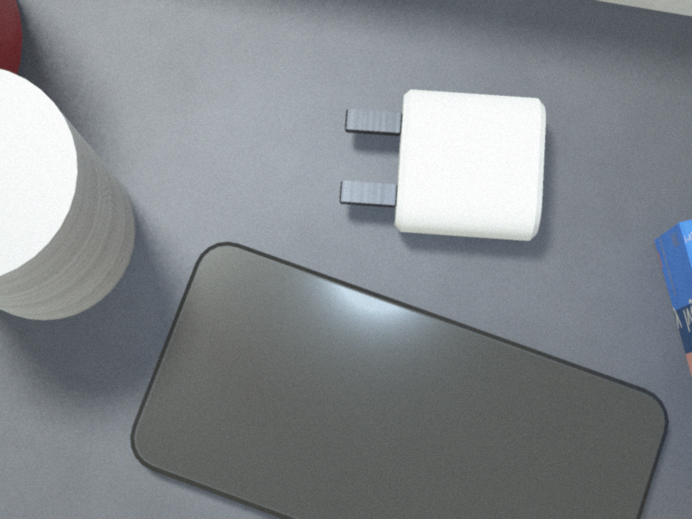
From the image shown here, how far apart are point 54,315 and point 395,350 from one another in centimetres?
10.0

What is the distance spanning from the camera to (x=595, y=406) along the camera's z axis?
1.123 ft

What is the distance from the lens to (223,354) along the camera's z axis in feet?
1.13

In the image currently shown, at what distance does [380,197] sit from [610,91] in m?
0.08

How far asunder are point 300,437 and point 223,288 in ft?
0.16

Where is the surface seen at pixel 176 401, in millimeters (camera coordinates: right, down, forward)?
(-49, 41, 343)

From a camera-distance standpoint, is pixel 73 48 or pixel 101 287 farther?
pixel 73 48

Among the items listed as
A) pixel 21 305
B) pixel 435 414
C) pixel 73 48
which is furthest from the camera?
pixel 73 48

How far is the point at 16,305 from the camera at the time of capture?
1.055ft

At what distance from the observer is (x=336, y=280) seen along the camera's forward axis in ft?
1.15

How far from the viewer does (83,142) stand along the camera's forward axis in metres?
0.30

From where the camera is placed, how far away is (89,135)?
364 millimetres

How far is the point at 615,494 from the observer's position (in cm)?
33.8

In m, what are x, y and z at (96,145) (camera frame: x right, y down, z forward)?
(-0.077, -0.035, 0.364)

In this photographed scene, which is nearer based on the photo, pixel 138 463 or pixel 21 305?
pixel 21 305

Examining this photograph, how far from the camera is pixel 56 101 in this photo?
1.201 ft
